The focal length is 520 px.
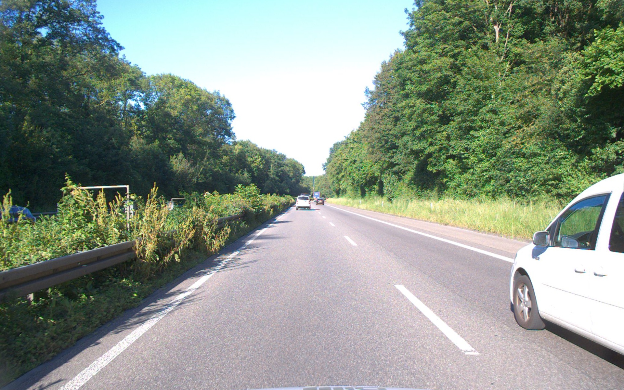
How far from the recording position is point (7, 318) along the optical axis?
202 inches

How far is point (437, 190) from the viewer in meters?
48.4

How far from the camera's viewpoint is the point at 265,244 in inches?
701

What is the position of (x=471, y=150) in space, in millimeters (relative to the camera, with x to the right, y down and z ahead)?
(10725, -2708, 36517)

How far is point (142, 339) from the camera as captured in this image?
576 cm

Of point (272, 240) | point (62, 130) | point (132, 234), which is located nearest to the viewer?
point (132, 234)

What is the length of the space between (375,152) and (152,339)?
62.9 metres

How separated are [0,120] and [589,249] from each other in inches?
1405

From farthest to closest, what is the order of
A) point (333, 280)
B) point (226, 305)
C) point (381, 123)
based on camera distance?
1. point (381, 123)
2. point (333, 280)
3. point (226, 305)

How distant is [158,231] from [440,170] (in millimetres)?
35448

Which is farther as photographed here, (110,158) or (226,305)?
(110,158)

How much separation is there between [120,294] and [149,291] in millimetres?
788

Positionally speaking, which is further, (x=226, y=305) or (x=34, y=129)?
(x=34, y=129)

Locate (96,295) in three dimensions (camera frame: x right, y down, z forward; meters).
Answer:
(-3.13, 1.40, 7.46)

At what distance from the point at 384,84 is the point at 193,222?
59.6m

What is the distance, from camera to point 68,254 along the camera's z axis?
7.31m

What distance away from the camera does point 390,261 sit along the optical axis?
1324 cm

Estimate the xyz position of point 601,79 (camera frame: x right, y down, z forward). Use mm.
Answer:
(9669, -3627, 17827)

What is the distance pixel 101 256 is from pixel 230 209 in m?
16.0

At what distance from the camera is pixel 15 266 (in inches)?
242

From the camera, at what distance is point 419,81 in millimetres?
41199

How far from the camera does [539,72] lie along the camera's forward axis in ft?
98.8
